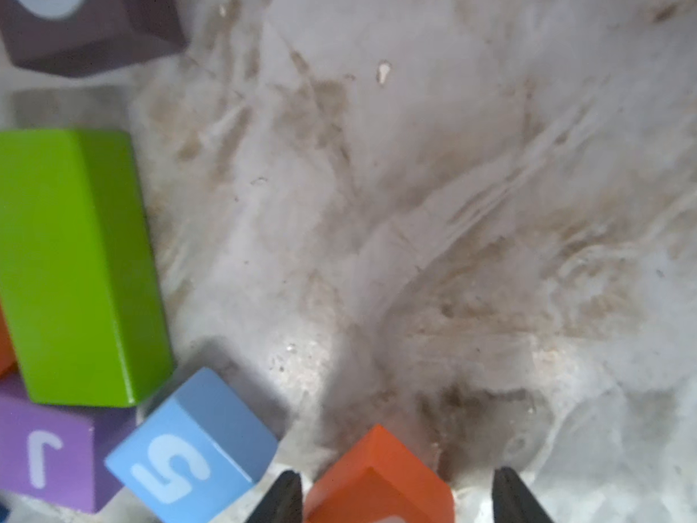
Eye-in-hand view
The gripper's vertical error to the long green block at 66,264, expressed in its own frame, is 5.2 cm up.
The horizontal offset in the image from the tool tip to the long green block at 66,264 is 7.3 cm to the left.
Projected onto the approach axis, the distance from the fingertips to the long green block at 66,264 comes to 1.3 cm.
